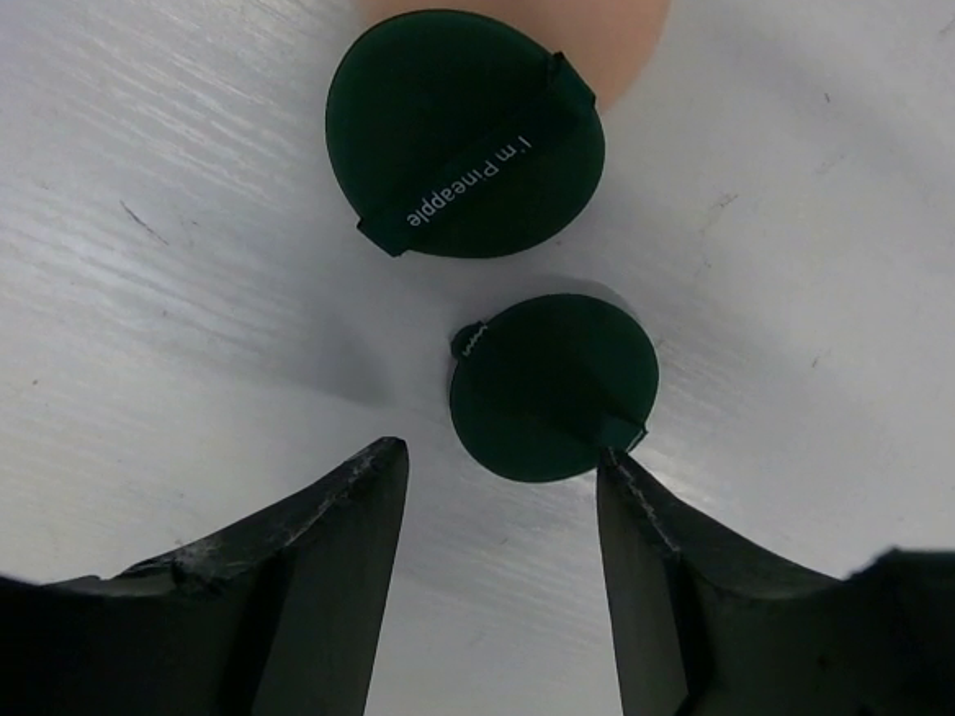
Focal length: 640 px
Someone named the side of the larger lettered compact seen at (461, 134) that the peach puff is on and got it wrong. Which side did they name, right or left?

left

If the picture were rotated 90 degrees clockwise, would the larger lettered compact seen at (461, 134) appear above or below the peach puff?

above

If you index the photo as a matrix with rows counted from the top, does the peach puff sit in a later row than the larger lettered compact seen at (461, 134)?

no

